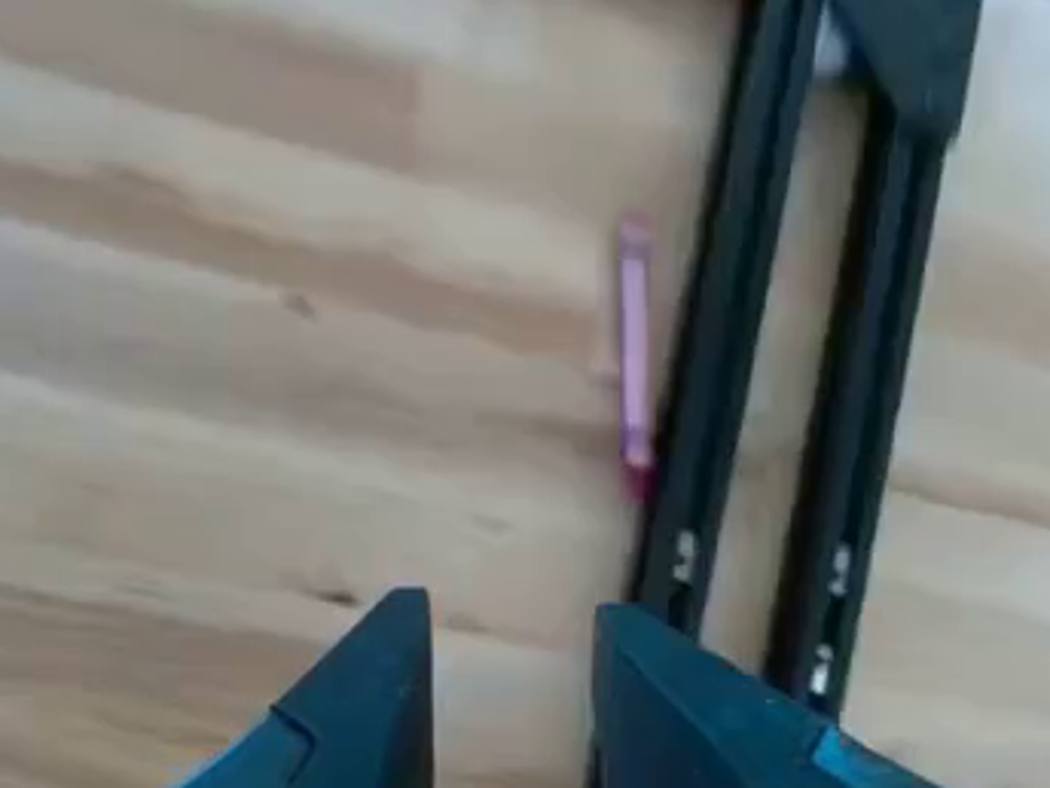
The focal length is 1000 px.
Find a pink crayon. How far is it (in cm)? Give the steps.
Pixel: (636, 389)
Endpoints: (630, 218), (639, 502)
Span in the image = √((639 - 630)² + (502 - 218)²) = 284 px
Actual span ≈ 9.3 cm
Depth = focal length · actual span / span in the image = 1000 · 9.3 / 284 = 32.7 cm
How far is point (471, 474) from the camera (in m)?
0.314
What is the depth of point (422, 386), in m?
0.310
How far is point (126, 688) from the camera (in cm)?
29.0
